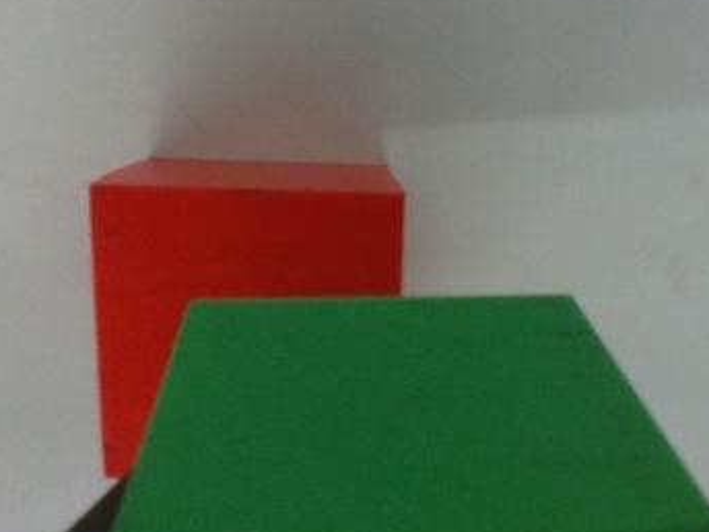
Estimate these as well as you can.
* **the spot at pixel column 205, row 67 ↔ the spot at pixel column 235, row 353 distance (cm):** 9.1
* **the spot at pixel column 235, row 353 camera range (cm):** 11.0
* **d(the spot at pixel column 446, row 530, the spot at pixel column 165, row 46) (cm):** 13.1
